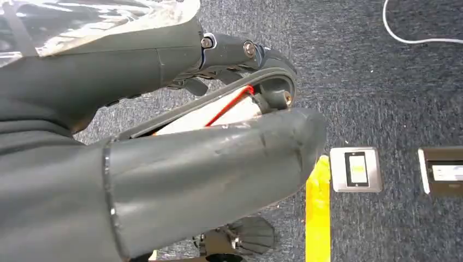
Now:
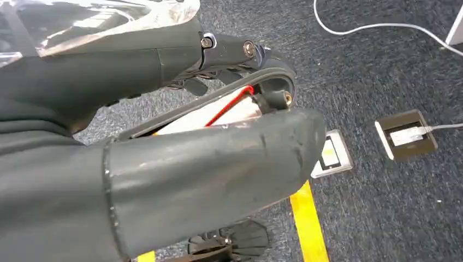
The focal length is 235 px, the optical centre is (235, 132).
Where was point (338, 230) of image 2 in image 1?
[348, 250]
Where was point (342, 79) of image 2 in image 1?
[393, 94]
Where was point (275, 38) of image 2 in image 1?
[330, 32]
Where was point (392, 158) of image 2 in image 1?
[427, 192]
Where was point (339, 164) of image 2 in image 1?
[367, 184]
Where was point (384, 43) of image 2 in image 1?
[455, 63]
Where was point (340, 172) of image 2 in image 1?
[366, 193]
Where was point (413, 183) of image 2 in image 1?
[444, 224]
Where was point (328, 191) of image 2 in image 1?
[348, 209]
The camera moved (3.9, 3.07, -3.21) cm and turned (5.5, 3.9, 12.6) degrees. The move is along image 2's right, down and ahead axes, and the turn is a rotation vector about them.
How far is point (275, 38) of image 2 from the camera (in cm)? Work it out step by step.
Match in image 1: (330, 32)
Lens distortion: small
Without the rotation = (330, 32) rotated by (-5.5, -3.9, -12.6) degrees = (289, 44)
Parallax in x = 289 - 275 = 14 px
Pixels from centre = 289 - 235 = 54 px
Depth = (focal length * move right - pixels from centre * move ahead) / parallax = (235 * 3.9 - 54 * (-3.21)) / 14 = (916.5 - (-173.34)) / 14 = 1089.84 / 14 = 77.8 cm
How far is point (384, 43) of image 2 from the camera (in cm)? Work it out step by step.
Match in image 1: (455, 63)
Lens distortion: small
Without the rotation = (455, 63) rotated by (-5.5, -3.9, -12.6) degrees = (405, 49)
Parallax in x = 405 - 384 = 21 px
Pixels from centre = 405 - 235 = 170 px
Depth = (focal length * move right - pixels from centre * move ahead) / parallax = (235 * 3.9 - 170 * (-3.21)) / 21 = (916.5 - (-545.7)) / 21 = 1462.2 / 21 = 69.6 cm
